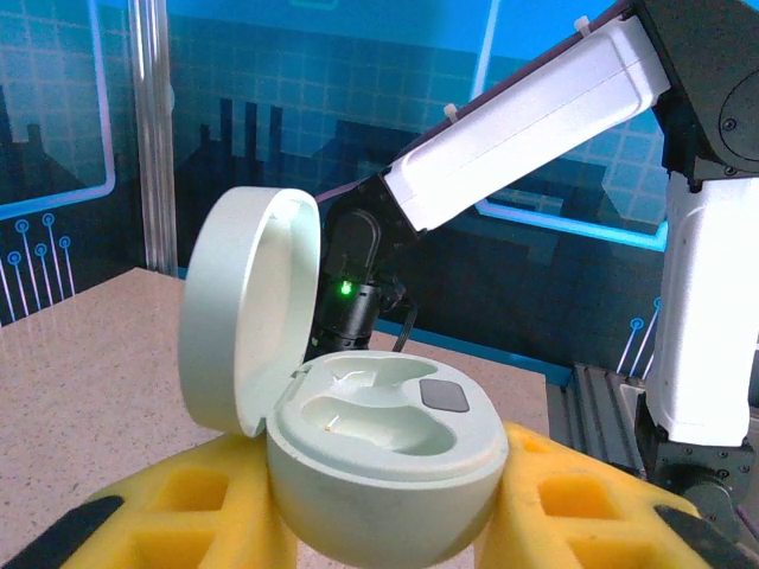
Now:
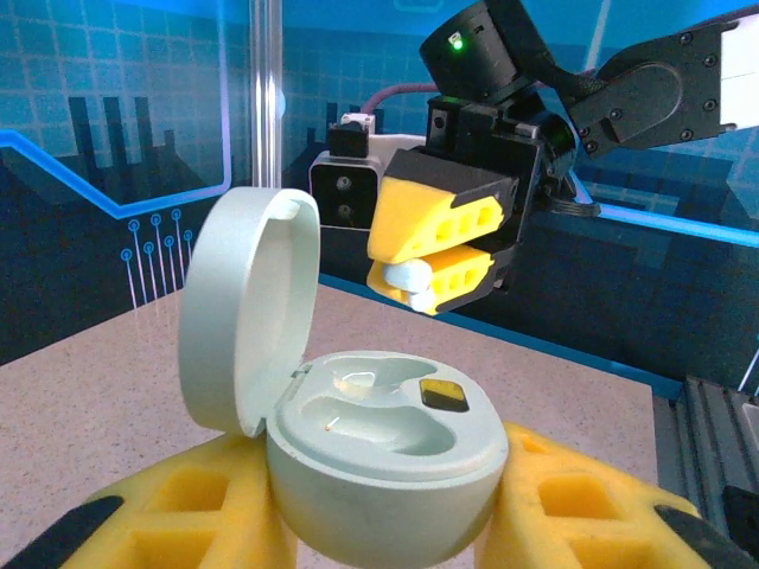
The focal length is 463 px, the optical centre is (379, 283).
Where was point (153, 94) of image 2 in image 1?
[10, 82]
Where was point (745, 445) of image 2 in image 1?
[622, 422]
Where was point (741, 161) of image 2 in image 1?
[613, 166]
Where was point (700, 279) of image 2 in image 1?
[583, 273]
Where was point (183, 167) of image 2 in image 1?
[54, 166]
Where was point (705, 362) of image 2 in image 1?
[589, 349]
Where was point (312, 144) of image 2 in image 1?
[206, 141]
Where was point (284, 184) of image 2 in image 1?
[177, 184]
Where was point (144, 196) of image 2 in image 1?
[5, 199]
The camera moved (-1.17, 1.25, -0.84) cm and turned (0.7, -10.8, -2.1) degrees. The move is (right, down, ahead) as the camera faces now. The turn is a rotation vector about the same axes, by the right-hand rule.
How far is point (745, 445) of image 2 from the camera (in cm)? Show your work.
Same point in image 1: (622, 422)
Lens distortion: small
With the camera's turn undone = (622, 422) rotated by (-0.7, 10.8, 2.1) degrees = (742, 459)
Shift in y = 459 - 445 = 14 px
Pixels from centre = 459 - 283 = 176 px
Depth = (focal length * move down - pixels from centre * move ahead) / shift = (463 * 1.25 - 176 * (-0.84)) / 14 = (578.75 - (-147.84)) / 14 = 726.59 / 14 = 51.9 cm
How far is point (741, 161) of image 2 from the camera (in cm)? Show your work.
Same point in image 1: (613, 166)
Lens distortion: small
With the camera's turn undone = (613, 166) rotated by (-0.7, 10.8, 2.1) degrees = (740, 169)
Shift in y = 169 - 161 = 8 px, too small to triangulate
Depth by eye ≈ 53.5 cm
